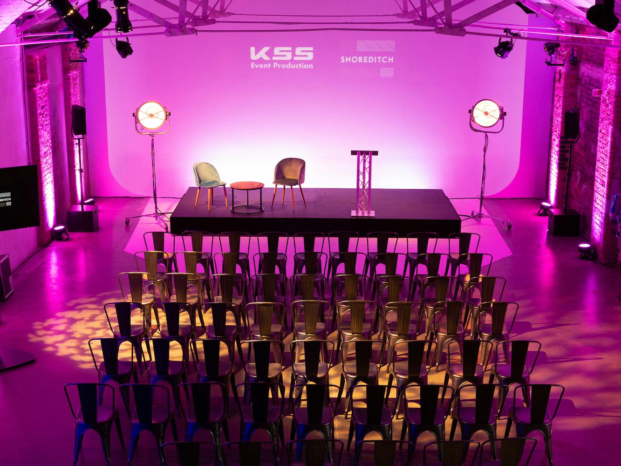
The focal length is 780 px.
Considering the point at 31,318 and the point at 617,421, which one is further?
the point at 31,318

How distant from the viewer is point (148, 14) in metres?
11.5

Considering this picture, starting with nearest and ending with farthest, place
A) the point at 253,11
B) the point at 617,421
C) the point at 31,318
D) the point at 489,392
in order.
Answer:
the point at 489,392
the point at 617,421
the point at 31,318
the point at 253,11

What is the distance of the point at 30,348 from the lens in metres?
8.84

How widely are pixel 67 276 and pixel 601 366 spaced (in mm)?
7287

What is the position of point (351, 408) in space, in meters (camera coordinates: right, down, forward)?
(0.35, 1.50, 6.69)

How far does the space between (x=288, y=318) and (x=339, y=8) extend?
7.23 metres

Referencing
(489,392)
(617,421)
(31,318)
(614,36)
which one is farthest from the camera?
(614,36)

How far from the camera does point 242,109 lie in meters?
15.1

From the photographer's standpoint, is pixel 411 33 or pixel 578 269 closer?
pixel 578 269

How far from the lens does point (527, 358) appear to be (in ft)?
28.0

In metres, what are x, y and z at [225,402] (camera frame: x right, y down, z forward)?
(-0.71, 1.43, 6.60)

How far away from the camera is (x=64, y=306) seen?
1012cm

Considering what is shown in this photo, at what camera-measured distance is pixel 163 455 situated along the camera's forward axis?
6.04 m

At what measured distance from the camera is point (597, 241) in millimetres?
12332

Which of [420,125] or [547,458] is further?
[420,125]

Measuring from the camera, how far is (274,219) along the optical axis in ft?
41.4

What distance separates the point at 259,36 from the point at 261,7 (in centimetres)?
53

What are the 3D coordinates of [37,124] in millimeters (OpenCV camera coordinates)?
(-4221, -1679, 12041)

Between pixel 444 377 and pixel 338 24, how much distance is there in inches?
345

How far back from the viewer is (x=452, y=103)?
1504cm

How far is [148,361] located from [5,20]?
14.0 ft

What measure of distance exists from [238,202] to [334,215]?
1901mm
